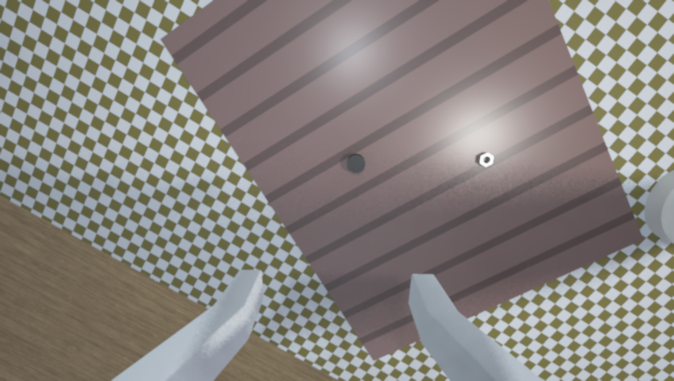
What's the spacing between the jaw tips and the nut? A rough figure will do. Don't use digits.

Two hundred sixty-five millimetres

Is the cap left or right of the robot hand?

Right

how far is the hand from point (x=199, y=38) at the finger tips
A rough figure will do. Don't use digits.

Three hundred three millimetres

sideways and vertical correction to aim the gripper at point (x=42, y=125)? A rough figure will do. Don't use digits.

Three hundred thirty-four millimetres left; forty-five millimetres up

Is point (x=356, y=252) left or right of the gripper, and by how much? A rough figure will do. Don't use digits.

Twenty-one millimetres right

Tool tip moves 400 millimetres along its heading. Still short of point (x=42, y=125) afterwards? Reply YES or NO.

NO

What's the camera's distance to the cap? A rough figure will do. Don't use digits.

Three hundred twenty-two millimetres

